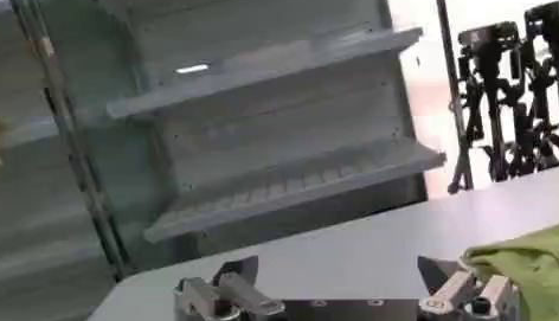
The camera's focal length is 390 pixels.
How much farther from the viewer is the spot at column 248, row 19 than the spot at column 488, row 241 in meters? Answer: 0.95
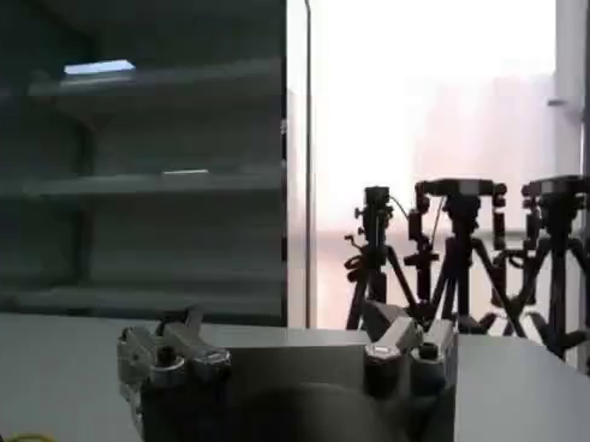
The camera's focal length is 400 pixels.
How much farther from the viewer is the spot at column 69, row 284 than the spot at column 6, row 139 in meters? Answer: 0.23
